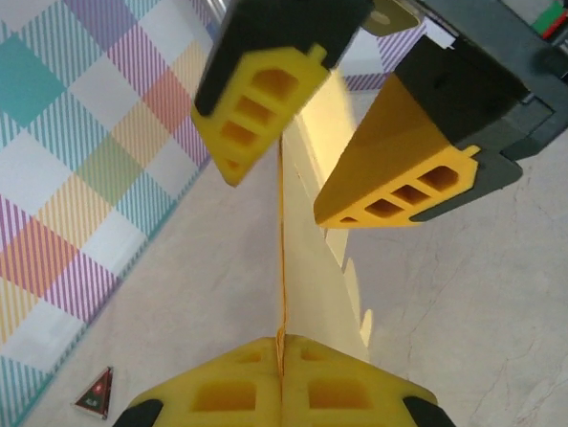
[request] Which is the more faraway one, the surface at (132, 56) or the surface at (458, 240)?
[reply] surface at (132, 56)
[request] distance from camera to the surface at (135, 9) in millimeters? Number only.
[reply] 626
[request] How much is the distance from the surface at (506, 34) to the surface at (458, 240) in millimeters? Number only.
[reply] 390
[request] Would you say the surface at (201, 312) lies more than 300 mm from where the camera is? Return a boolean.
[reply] true
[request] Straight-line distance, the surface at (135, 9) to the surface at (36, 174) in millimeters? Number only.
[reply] 322
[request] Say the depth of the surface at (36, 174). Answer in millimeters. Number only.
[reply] 532
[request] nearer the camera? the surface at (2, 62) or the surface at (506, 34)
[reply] surface at (506, 34)
